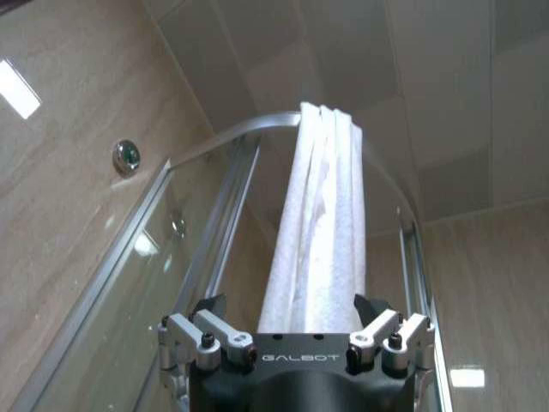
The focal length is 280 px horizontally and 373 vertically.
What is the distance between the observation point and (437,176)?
129.3 cm

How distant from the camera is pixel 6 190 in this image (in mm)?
683

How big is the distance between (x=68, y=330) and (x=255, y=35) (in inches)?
38.50

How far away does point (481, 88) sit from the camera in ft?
3.48

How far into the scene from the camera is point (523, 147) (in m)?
1.14

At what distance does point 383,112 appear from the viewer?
1.19 m

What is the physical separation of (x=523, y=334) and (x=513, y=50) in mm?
760

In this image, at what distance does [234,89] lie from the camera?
1.27 meters

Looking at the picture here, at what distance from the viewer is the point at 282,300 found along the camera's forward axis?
1.510 ft

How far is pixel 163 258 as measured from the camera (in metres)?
0.99

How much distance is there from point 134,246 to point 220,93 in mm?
660

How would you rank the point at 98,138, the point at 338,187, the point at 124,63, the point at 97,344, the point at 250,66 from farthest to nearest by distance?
the point at 250,66, the point at 124,63, the point at 98,138, the point at 97,344, the point at 338,187

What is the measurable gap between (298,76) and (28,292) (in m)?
1.03

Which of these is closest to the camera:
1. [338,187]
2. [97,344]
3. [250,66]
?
[338,187]

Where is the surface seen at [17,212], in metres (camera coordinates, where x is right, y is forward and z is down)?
(-0.651, 0.693, 0.003)

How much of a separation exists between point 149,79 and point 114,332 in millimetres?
745

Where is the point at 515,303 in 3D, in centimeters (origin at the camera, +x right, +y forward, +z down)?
(91.4, 108.0, 26.8)

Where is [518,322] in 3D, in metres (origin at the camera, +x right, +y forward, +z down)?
(0.893, 1.040, 0.311)

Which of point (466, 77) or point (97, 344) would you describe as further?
point (466, 77)

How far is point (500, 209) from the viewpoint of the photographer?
1.31 meters

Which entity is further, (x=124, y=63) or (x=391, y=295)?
(x=391, y=295)

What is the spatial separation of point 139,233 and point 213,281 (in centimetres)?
45.6

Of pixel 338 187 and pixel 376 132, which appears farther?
pixel 376 132
